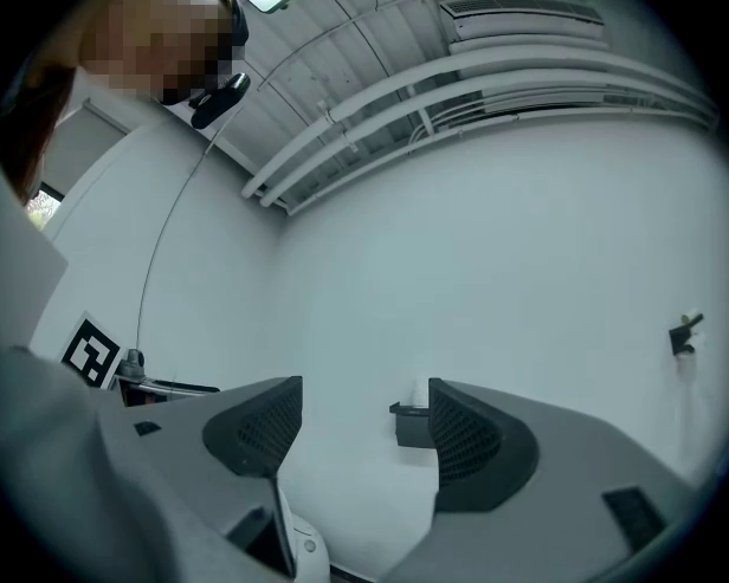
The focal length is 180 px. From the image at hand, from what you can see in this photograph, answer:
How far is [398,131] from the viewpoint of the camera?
1120 mm

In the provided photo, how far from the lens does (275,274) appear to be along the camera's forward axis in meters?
1.267

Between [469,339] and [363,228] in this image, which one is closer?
[469,339]

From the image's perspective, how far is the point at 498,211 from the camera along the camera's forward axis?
61.6 centimetres

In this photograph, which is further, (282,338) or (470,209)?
(282,338)

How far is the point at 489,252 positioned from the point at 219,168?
1.833m

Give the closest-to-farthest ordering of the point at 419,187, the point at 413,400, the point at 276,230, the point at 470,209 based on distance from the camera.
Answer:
the point at 413,400 → the point at 470,209 → the point at 419,187 → the point at 276,230

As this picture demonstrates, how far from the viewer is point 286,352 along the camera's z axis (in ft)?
3.000

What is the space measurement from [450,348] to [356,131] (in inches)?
47.88

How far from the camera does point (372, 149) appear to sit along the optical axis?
4.105ft

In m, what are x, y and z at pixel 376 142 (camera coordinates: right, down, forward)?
(0.107, -1.200, 1.198)

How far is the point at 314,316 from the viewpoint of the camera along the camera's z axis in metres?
0.909

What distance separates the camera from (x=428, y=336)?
60.2cm

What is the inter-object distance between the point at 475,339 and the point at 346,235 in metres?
0.831

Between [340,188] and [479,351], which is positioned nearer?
[479,351]

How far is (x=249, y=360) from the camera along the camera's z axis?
0.987 metres

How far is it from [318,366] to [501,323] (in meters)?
0.755

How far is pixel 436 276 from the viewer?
2.185 ft

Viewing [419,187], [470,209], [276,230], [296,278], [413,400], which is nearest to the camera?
[413,400]

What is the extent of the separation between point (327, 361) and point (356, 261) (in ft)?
1.647

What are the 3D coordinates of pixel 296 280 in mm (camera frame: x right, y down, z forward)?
(-436, -69, 1099)

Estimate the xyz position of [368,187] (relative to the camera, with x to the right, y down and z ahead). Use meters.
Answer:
(0.030, -0.692, 1.092)

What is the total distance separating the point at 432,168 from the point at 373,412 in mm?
1245
